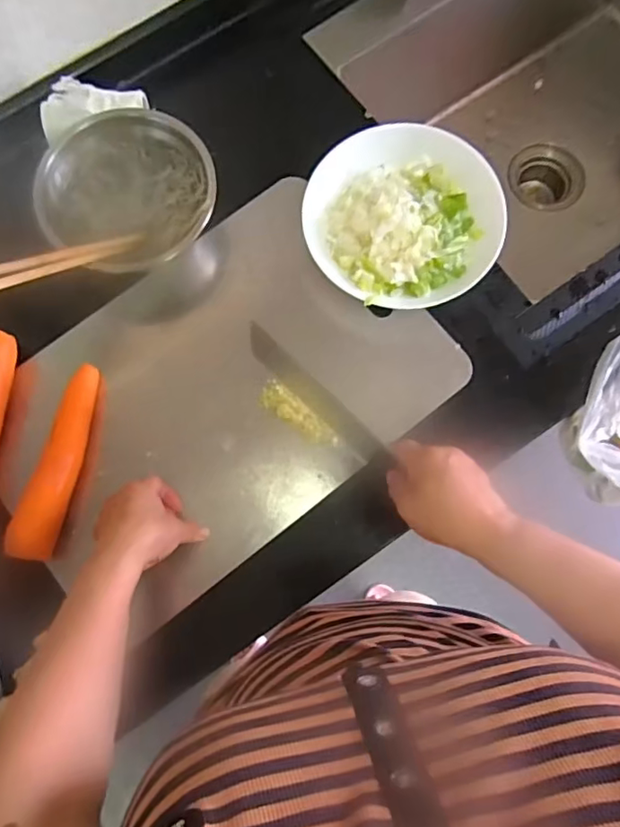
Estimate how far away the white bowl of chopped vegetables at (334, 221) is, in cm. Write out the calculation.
Edge pixels: (301, 216), (507, 216)
Actual span ≈ 20.8 cm
Apparent span = 507 - 301 = 206 px
Focal length ≈ 550 px
Distance = focal length × actual span / apparent span = 550 × 20.8 / 206 = 55.5 cm
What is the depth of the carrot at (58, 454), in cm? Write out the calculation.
Edge pixels: (93, 367), (24, 559)
Actual span ≈ 19.2 cm
Apparent span = √((93 - 24)² + (559 - 367)²) = 204 px
Distance = focal length × actual span / apparent span = 550 × 19.2 / 204 = 51.8 cm
